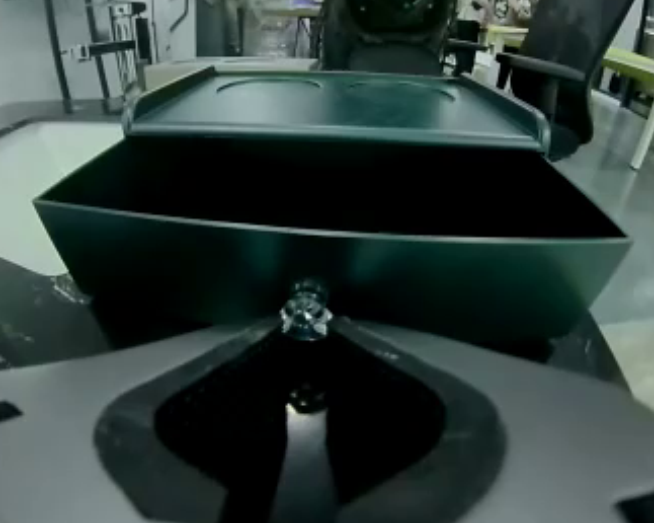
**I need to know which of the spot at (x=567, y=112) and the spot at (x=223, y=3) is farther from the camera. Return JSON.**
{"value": "spot at (x=223, y=3)"}

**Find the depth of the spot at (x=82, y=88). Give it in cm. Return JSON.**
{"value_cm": 152.3}

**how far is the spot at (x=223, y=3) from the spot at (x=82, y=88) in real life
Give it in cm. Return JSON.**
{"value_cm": 156.6}

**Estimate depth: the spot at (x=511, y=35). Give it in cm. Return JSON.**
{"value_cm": 159.9}

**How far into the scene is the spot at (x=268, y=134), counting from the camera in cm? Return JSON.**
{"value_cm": 13.1}

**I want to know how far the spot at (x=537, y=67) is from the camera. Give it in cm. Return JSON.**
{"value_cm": 51.7}

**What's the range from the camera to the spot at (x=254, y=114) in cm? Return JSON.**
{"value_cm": 13.7}

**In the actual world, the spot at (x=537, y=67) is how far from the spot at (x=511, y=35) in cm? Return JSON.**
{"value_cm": 177.3}

